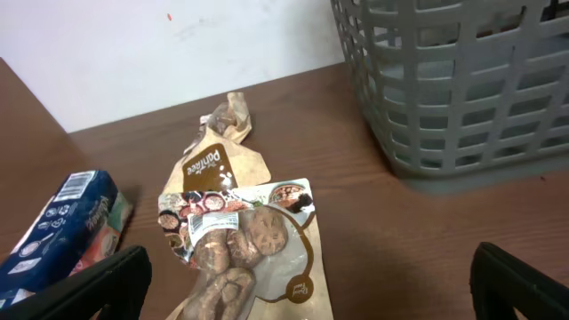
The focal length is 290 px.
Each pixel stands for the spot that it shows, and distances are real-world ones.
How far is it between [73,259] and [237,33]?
1.506ft

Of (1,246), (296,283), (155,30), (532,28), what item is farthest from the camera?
(155,30)

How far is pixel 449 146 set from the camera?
0.230m

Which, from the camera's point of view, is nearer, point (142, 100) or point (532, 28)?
point (532, 28)

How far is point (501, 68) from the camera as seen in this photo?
175 millimetres

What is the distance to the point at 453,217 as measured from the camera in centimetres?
26.6

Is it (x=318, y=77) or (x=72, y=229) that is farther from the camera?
(x=318, y=77)

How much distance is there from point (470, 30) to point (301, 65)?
0.467 m

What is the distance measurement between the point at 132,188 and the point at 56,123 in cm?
40.8

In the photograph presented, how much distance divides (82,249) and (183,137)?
266 mm

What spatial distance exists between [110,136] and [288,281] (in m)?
0.544

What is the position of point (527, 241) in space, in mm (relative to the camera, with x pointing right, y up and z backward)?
(197, -66, -233)

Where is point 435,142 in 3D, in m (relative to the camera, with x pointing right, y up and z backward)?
(0.125, 0.015, -0.241)

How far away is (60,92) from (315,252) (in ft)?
2.222

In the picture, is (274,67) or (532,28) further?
(274,67)

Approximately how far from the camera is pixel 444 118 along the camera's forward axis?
0.223 m

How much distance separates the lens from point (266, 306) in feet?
0.782

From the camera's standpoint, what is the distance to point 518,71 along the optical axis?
178 millimetres

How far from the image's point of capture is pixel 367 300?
0.230m

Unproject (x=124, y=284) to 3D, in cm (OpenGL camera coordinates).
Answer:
(-4.7, -3.6, -8.2)

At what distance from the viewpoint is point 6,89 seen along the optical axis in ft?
1.913

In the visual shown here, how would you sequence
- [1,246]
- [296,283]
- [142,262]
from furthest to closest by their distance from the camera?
[1,246], [296,283], [142,262]

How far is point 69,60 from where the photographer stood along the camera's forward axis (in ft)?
1.922
